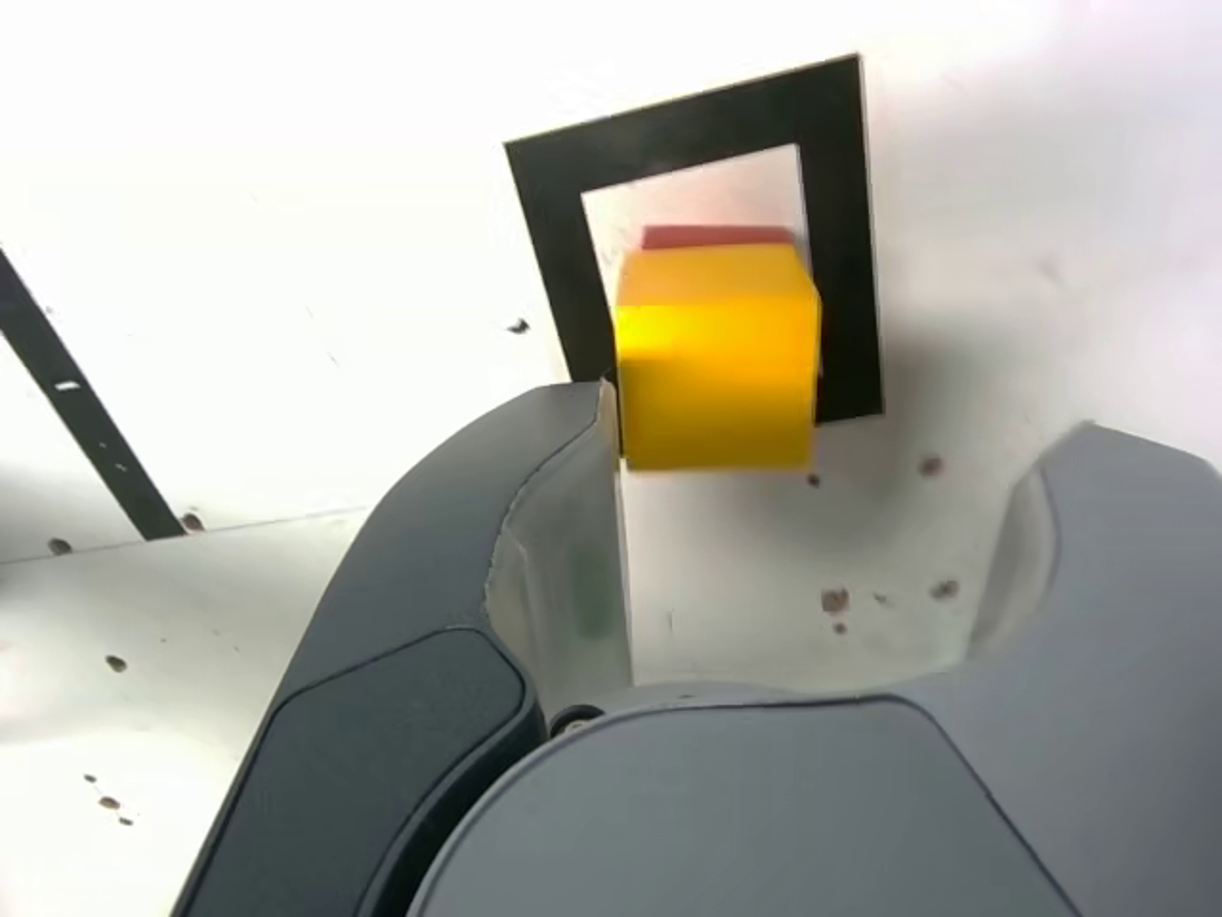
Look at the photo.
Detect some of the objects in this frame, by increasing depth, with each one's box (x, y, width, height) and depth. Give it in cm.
- yellow cube: [615, 243, 204, 227]; 15.3 cm
- black square frame: [506, 55, 378, 367]; 19.8 cm

